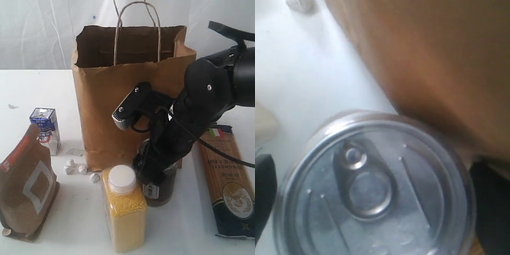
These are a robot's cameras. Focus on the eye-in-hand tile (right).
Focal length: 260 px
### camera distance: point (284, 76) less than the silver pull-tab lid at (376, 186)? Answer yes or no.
no

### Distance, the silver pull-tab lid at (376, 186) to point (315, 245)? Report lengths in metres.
Roughly 0.029 metres.

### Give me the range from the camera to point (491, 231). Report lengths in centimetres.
Roughly 9.0 centimetres.

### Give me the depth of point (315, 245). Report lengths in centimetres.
Roughly 9.3 centimetres from the viewpoint.

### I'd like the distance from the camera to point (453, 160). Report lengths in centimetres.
About 9.5 centimetres from the camera.

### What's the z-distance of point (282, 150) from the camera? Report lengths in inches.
The depth is 7.9 inches.

